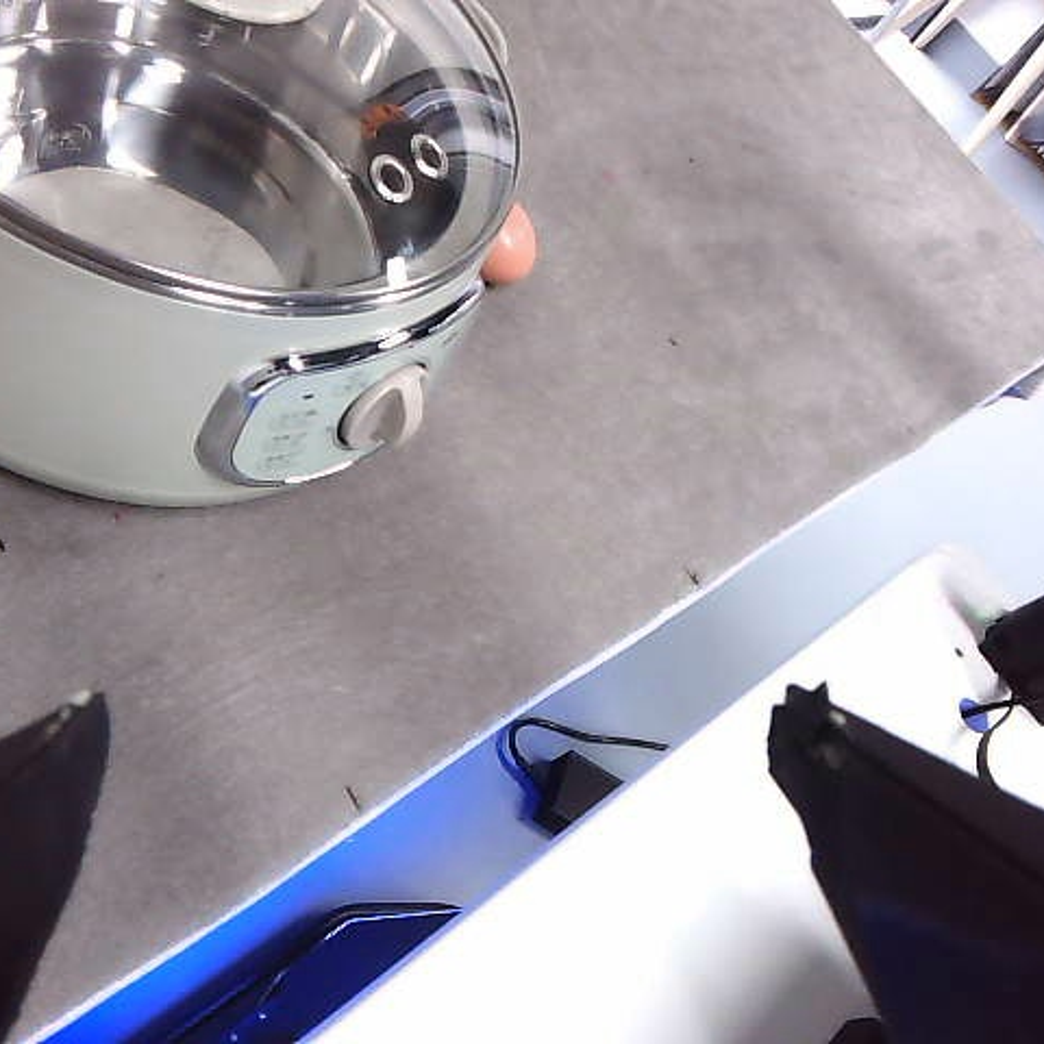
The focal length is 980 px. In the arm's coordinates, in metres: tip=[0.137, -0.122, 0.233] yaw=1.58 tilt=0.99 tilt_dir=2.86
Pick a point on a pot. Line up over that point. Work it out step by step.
Pot: pixel (194, 153)
Going straight down, the gripper lands at: (158, 979)
Gap right in the image: about -0.041 m (as if seen from straight overhead; perspective puts the point's pixel right of the landing spot)
Gap up in the image: about 0.344 m
Image right, in the arm's axes = (cos(yaw), sin(yaw)) = (cos(1.58), sin(1.58)) = (-0.009, 1.000)
Image up, in the arm's axes = (-sin(yaw), cos(yaw)) = (-1.000, -0.009)
Move = gap right * image right + gap up * image up = -0.041 * (-0.009, 1.000) + 0.344 * (-1.000, -0.009) = (-0.344, -0.044) m
Goal = tip + move = (0.137, -0.122) + (-0.344, -0.044) = (-0.207, -0.166) m
Length of the move = sqrt((-0.344)^2 + (-0.044)^2) = 0.347 m
Lined up to begin with (within 0.02 m)? 0.347 >= 0.02, so no
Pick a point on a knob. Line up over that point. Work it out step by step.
Knob: pixel (388, 412)
Going straight down, the gripper lands at: (158, 979)
Gap right in the image: about 0.041 m
Gap up in the image: about 0.180 m
Image right, in the arm's axes = (cos(yaw), sin(yaw)) = (cos(1.58), sin(1.58)) = (-0.009, 1.000)
Image up, in the arm's axes = (-sin(yaw), cos(yaw)) = (-1.000, -0.009)
Move = gap right * image right + gap up * image up = 0.041 * (-0.009, 1.000) + 0.180 * (-1.000, -0.009) = (-0.180, 0.039) m
Goal = tip + move = (0.137, -0.122) + (-0.180, 0.039) = (-0.043, -0.083) m
Length of the move = sqrt((-0.180)^2 + 0.039^2) = 0.184 m
Lined up to begin with (within 0.02 m)? 0.184 >= 0.02, so no
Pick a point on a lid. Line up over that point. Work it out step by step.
Lid: pixel (262, 153)
Going straight down, the gripper lands at: (158, 979)
Gap right in the image: about -0.013 m (as if seen from straight overhead; perspective puts the point's pixel right of the landing spot)
Gap up in the image: about 0.340 m
Image right, in the arm's axes = (cos(yaw), sin(yaw)) = (cos(1.58), sin(1.58)) = (-0.009, 1.000)
Image up, in the arm's axes = (-sin(yaw), cos(yaw)) = (-1.000, -0.009)
Move = gap right * image right + gap up * image up = -0.013 * (-0.009, 1.000) + 0.340 * (-1.000, -0.009) = (-0.340, -0.016) m
Goal = tip + move = (0.137, -0.122) + (-0.340, -0.016) = (-0.203, -0.138) m
Length of the move = sqrt((-0.340)^2 + (-0.016)^2) = 0.340 m
Lined up to begin with (within 0.02 m)? 0.340 >= 0.02, so no
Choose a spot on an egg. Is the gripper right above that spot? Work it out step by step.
Egg: pixel (512, 266)
Going straight down, the gripper lands at: (158, 979)
Gap right in the image: about 0.133 m
Gap up in the image: about 0.363 m
Image right, in the arm's axes = (cos(yaw), sin(yaw)) = (cos(1.58), sin(1.58)) = (-0.009, 1.000)
Image up, in the arm's axes = (-sin(yaw), cos(yaw)) = (-1.000, -0.009)
Move = gap right * image right + gap up * image up = 0.133 * (-0.009, 1.000) + 0.363 * (-1.000, -0.009) = (-0.364, 0.130) m
Goal = tip + move = (0.137, -0.122) + (-0.364, 0.130) = (-0.227, 0.008) m
Length of the move = sqrt((-0.364)^2 + 0.130^2) = 0.387 m
Lined up (within 0.02 m)? 0.387 >= 0.02, so no
